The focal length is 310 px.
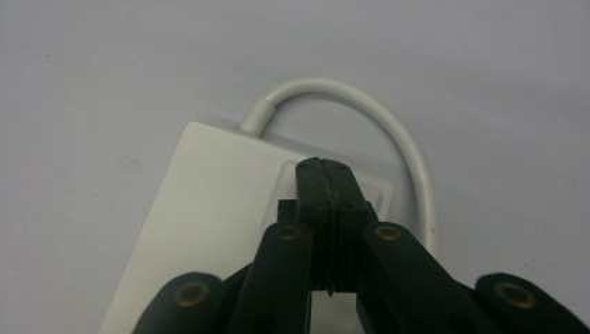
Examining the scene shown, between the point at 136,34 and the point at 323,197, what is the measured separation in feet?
0.464

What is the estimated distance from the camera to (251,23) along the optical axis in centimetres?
15.5

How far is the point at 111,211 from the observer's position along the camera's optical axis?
139 millimetres

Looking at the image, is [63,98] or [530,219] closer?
[530,219]

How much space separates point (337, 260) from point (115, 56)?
15.2 cm

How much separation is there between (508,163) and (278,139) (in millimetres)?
103

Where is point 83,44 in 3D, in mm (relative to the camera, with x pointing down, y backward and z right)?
(-64, -158, -111)

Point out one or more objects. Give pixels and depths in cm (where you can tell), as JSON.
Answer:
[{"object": "white cord", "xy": [390, 121]}, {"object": "raised rectangular panel", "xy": [379, 190], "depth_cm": 10.6}]

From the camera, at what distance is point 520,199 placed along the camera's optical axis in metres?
0.131

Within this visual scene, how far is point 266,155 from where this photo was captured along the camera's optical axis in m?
0.115

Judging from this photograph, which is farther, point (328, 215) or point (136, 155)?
point (136, 155)

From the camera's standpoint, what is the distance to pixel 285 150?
0.377ft

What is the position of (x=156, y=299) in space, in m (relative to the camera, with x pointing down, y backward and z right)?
(0.024, -0.055, -0.025)

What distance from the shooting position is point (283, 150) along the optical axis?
115mm

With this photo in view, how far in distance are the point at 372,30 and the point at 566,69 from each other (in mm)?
91

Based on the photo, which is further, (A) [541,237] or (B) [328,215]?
(A) [541,237]

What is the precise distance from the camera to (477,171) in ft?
0.440

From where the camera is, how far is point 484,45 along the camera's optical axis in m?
0.145
